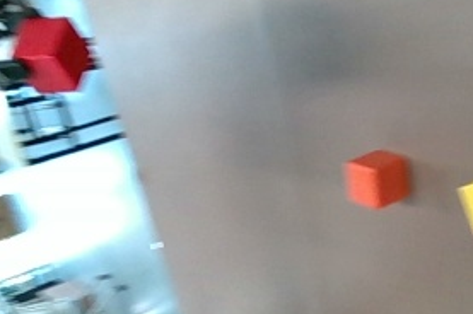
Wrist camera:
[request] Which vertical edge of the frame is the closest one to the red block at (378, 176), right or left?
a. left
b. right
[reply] b
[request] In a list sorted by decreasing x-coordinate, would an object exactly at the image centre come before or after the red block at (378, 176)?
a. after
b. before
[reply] a
